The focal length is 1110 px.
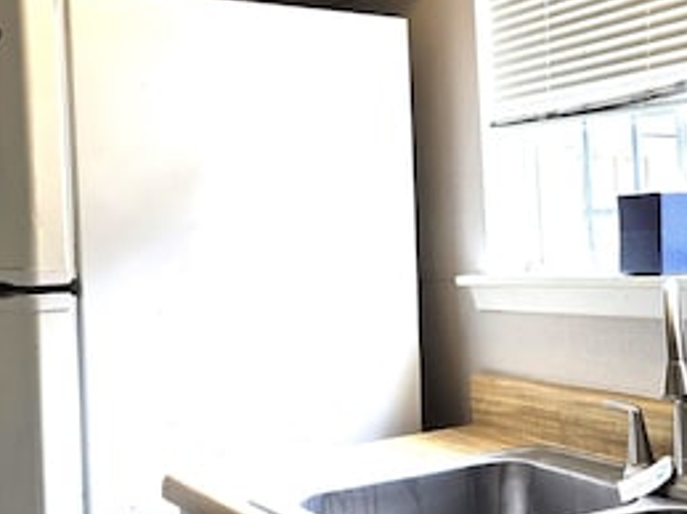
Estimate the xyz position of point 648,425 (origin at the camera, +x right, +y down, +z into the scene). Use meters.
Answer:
(0.47, 0.26, 1.67)

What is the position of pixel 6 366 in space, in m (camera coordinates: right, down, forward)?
(-0.56, 0.19, 1.99)

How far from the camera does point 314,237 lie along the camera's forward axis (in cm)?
208

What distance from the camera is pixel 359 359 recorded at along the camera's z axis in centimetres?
211

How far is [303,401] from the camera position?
6.73ft

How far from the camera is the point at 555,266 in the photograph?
6.78 feet

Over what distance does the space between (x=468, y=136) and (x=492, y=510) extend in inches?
29.9

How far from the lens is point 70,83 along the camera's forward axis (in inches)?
73.3

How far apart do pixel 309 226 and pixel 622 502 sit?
2.71 ft

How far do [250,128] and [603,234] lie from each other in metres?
0.66

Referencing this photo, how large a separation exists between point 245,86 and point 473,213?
1.66 feet

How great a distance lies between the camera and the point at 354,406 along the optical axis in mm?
2104

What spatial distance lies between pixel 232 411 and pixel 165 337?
0.58 feet

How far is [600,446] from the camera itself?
1783 millimetres

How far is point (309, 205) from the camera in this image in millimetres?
2084

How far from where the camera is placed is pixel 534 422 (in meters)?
1.94

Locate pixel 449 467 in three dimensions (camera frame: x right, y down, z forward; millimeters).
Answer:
(174, 342, 1796)

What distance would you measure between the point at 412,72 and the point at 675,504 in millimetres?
1198
